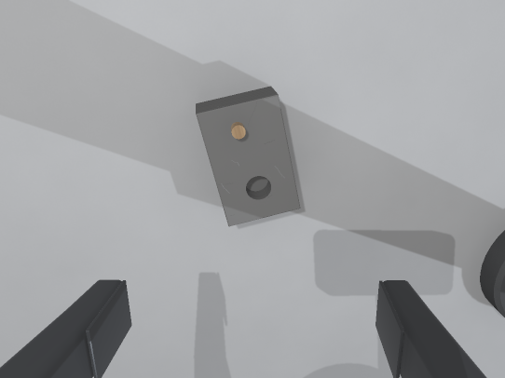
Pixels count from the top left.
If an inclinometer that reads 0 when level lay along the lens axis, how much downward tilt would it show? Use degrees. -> 67 deg.
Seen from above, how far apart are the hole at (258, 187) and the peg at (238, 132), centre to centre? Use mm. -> 33 mm.
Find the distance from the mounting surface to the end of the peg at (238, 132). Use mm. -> 7 mm.
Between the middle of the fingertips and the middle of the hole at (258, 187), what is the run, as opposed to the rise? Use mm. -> 14 mm.
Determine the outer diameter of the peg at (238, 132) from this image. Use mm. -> 7 mm.
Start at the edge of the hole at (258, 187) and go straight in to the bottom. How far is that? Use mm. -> 12 mm.
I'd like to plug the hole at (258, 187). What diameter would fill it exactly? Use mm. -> 13 mm.
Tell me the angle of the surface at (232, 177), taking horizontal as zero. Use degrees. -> 0 deg.
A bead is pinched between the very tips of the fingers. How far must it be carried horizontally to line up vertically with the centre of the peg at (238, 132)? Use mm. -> 32 mm.
